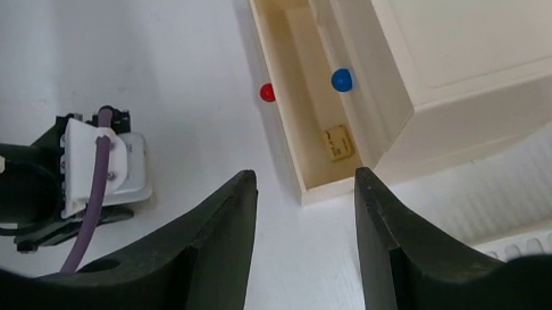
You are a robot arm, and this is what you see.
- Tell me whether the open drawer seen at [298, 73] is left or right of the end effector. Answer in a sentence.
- Relative to my fingers, the open drawer seen at [298, 73] is on my left.
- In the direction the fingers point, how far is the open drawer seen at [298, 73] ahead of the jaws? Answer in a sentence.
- The fingertips would draw level with the open drawer seen at [298, 73] after a forward move of 27.5 centimetres.
